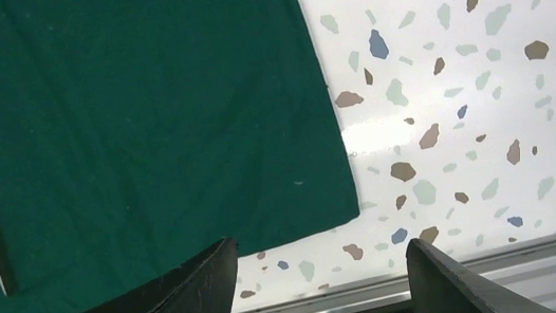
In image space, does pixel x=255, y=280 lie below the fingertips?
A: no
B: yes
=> B: yes
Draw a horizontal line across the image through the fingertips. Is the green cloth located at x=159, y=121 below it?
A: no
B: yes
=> A: no
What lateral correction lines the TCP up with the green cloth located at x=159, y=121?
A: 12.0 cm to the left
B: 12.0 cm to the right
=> A: 12.0 cm to the left
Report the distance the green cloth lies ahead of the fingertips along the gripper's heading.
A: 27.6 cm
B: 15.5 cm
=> B: 15.5 cm
